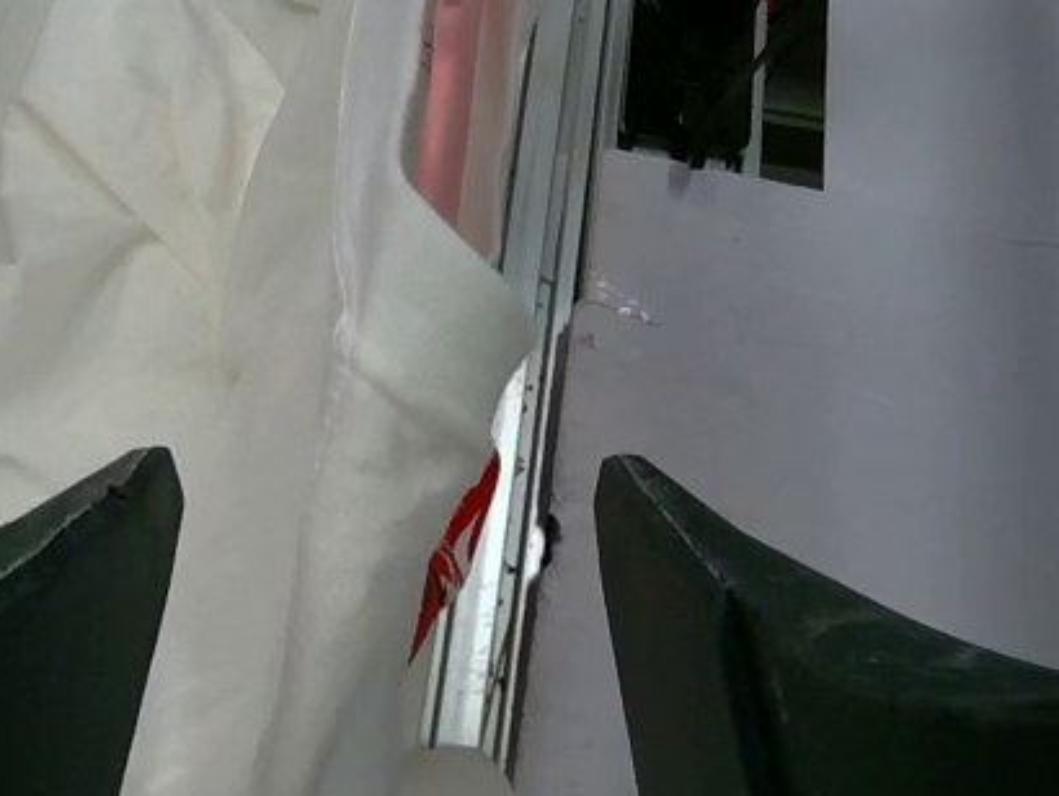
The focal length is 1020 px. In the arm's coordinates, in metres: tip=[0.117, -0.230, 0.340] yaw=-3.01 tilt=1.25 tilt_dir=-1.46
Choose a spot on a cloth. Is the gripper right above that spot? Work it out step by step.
Cloth: pixel (349, 510)
Where the gripper would land: (381, 505)
Gap right in the image ~ -0.006 m
Gap up in the image ~ 0.000 m
Image right, in the arm's axes = (cos(yaw), sin(yaw)) = (cos(-3.01), sin(-3.01)) = (-0.991, -0.131)
Image up, in the arm's axes = (-sin(yaw), cos(yaw)) = (0.131, -0.991)
Move = gap right * image right + gap up * image up = -0.006 * (-0.991, -0.131) + 0.000 * (0.131, -0.991) = (0.006, 0.001) m
Target = tip + move = (0.117, -0.230) + (0.006, 0.001) = (0.123, -0.229) m
Length of the move = sqrt(0.006**2 + 0.001**2) = 0.006 m
Lined up (within 0.02 m)? 0.006 < 0.02, so yes
